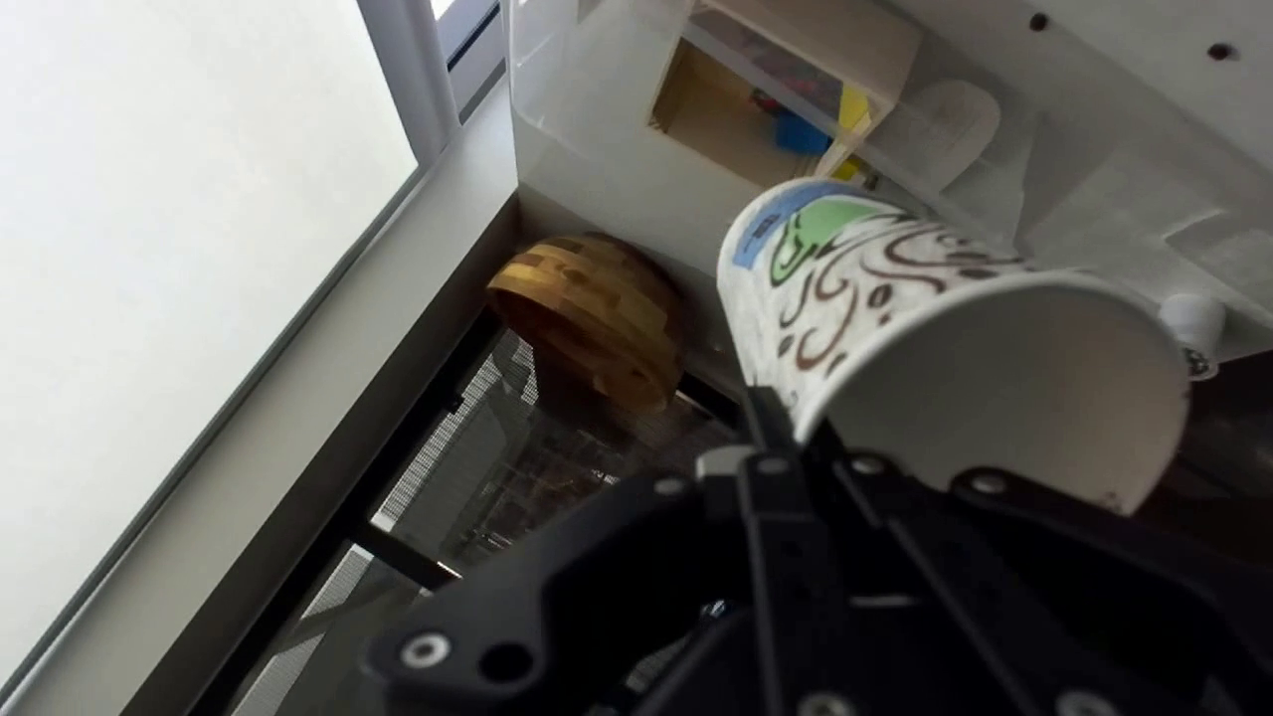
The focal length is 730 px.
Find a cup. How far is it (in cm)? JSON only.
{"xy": [975, 361], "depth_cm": 19.8}
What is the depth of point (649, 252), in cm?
87.4
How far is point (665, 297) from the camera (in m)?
0.957
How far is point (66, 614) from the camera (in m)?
0.785
